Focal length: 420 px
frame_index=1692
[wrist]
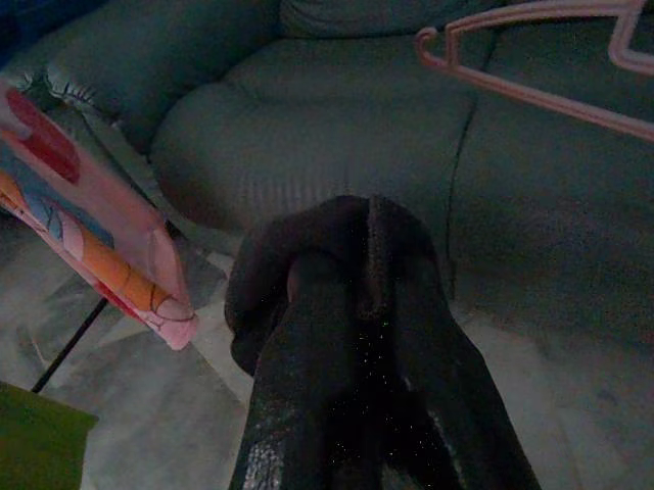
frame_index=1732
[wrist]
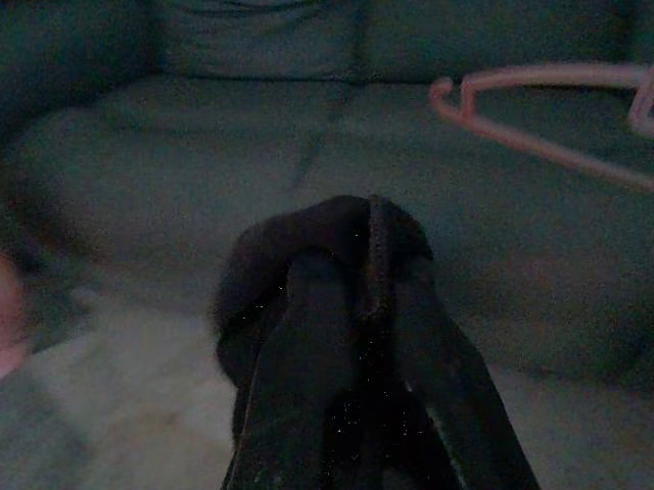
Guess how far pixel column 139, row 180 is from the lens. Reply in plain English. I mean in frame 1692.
Pixel column 139, row 180 has a depth from the camera of 0.81 m.
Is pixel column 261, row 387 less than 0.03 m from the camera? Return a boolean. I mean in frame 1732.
false
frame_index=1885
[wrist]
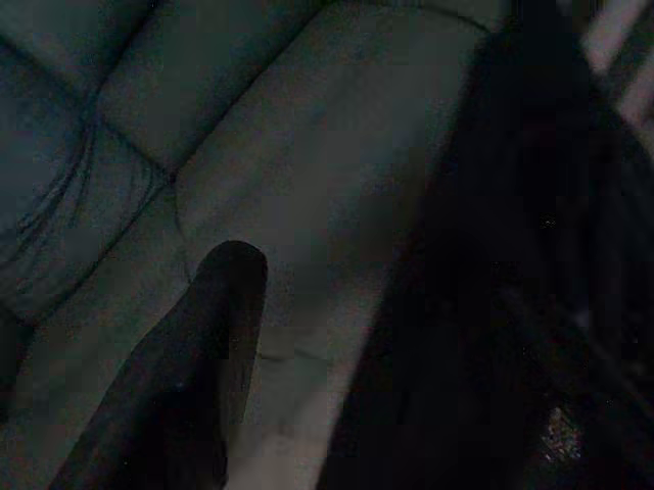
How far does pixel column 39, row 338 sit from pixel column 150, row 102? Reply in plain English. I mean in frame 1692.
The distance from pixel column 150, row 102 to pixel column 39, row 338 is 0.72 m.
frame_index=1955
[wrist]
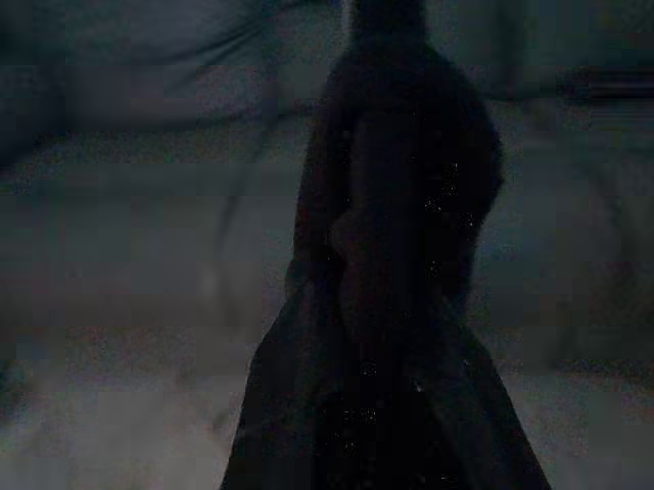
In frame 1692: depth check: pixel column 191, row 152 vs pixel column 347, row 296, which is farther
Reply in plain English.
As for pixel column 191, row 152 and pixel column 347, row 296, the farther away is pixel column 191, row 152.
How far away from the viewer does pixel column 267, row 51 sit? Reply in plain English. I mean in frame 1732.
The distance from the camera to pixel column 267, row 51 is 0.88 m.
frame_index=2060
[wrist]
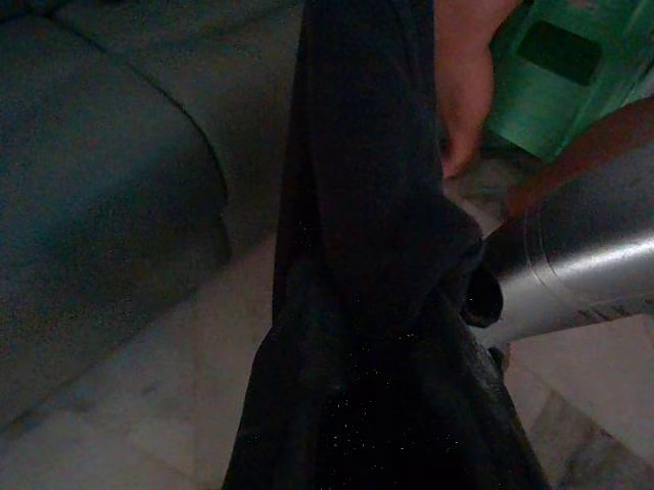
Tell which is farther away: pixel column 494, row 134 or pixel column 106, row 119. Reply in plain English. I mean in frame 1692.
Seen from the camera, of pixel column 494, row 134 and pixel column 106, row 119 the further one is pixel column 106, row 119.
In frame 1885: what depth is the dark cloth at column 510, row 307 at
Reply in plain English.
The picture puts the dark cloth at column 510, row 307 at a depth of 0.07 m.
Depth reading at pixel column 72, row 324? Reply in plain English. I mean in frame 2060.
The depth at pixel column 72, row 324 is 0.52 m.
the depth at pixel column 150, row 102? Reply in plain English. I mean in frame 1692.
Pixel column 150, row 102 appears at a camera distance of 0.70 m.
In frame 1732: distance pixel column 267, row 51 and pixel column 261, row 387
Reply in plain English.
The actual distance between pixel column 267, row 51 and pixel column 261, row 387 is close to 0.94 m.
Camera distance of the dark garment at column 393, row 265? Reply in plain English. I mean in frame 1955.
In camera coordinates, the dark garment at column 393, row 265 has a depth of 0.06 m.
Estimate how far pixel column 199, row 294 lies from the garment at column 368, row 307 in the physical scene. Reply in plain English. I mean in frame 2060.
The straight-line distance between the garment at column 368, row 307 and pixel column 199, row 294 is 0.78 m.
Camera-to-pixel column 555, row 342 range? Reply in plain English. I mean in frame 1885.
Seen from the camera, pixel column 555, row 342 lies at a depth of 0.07 m.
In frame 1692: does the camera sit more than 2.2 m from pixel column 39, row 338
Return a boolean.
false
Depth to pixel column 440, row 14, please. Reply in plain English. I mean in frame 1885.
From where the picture was taken, pixel column 440, row 14 is about 0.52 m away.
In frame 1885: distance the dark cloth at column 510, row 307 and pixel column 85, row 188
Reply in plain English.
Measured in 3D, the distance from the dark cloth at column 510, row 307 to pixel column 85, row 188 is 0.97 m.
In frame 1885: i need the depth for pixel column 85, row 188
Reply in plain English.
Measured from the camera, pixel column 85, row 188 is 0.87 m away.
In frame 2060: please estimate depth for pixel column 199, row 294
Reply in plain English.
The range from the camera to pixel column 199, row 294 is 0.80 m.
